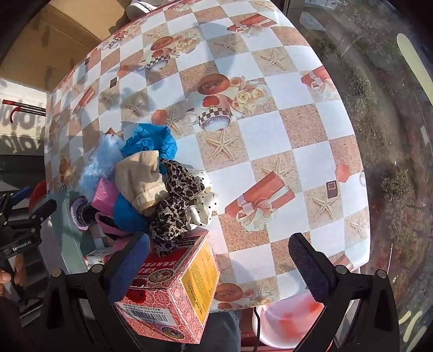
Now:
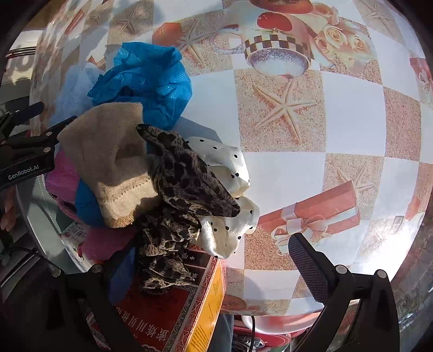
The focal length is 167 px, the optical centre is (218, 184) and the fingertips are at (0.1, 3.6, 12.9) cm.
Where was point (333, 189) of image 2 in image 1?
[263, 179]
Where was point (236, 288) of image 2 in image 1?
[229, 274]
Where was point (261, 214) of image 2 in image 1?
[225, 205]
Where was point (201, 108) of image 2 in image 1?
[182, 155]
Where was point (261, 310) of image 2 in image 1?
[256, 293]
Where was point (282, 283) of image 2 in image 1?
[261, 259]
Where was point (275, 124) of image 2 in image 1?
[219, 154]
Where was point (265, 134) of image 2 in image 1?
[215, 161]
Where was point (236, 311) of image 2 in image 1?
[236, 301]
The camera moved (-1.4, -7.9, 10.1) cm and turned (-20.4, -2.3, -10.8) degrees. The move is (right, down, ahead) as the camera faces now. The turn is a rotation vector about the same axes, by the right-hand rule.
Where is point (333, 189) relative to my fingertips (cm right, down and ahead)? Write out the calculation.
Match in image 1: (263, 179)
Lens distortion: significant, but it mostly cancels in the depth
Without the rotation = (263, 179) rotated by (20.4, 2.3, 10.8) degrees = (280, 126)
Parallax in y = 126 - 189 = -63 px
Pixels from centre = 126 - 184 = -58 px
Depth = (focal length * move down - pixels from centre * move ahead) / parallax = (167 * (-7.9) - (-58) * 10.1) / (-63) = (-1319.3 - (-585.8)) / (-63) = -733.5 / (-63) = 11.6 cm
Right of the camera: about 9.6 cm
Down from the camera: about 0.3 cm
From the fingertips = (right, down, depth) - fingertips = (9.6, 0.3, 11.6) - (0.1, 3.6, 12.9) = (9.5, -3.3, -1.3) cm
Would the fingertips close on that exact spot? no
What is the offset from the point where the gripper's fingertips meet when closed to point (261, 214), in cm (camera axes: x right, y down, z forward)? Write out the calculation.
Match in image 1: (225, 205)
Lens distortion: small
Without the rotation = (225, 205) rotated by (20.4, 2.3, 10.8) degrees = (234, 147)
Parallax in y = 147 - 214 = -67 px
Pixels from centre = 147 - 184 = -37 px
Depth = (focal length * move down - pixels from centre * move ahead) / parallax = (167 * (-7.9) - (-37) * 10.1) / (-67) = (-1319.3 - (-373.7)) / (-67) = -945.6 / (-67) = 14.1 cm
Right of the camera = (x - centre x) * depth / focal length = (261 - 218) * 14.1 / 167 = 3.6 cm
Down from the camera = (y - centre y) * depth / focal length = (214 - 184) * 14.1 / 167 = 2.5 cm
From the fingertips = (right, down, depth) - fingertips = (3.6, 2.5, 14.1) - (0.1, 3.6, 12.9) = (3.5, -1.1, 1.2) cm
Would the fingertips close on that exact spot? maybe
